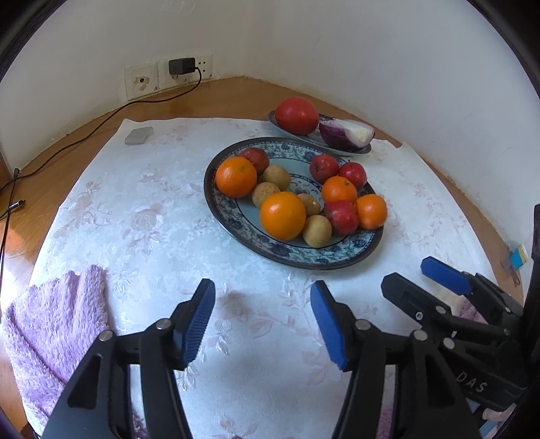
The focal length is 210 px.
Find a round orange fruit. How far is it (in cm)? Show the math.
Position in the image: (282, 211)
Endpoints: (282, 191), (282, 240)
Span in pixels = 240 - 191 = 49 px
Real span ≈ 3.5 cm
Distance = focal length * real span / span in pixels = 210 * 3.5 / 49 = 15.0 cm
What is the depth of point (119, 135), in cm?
24.8
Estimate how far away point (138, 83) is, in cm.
33.0
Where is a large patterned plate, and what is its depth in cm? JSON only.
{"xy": [237, 215], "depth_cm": 16.7}
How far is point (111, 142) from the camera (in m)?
0.235
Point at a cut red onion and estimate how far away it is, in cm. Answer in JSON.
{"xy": [347, 134], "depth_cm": 22.8}
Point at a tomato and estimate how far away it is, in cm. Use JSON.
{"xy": [297, 114], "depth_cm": 25.4}
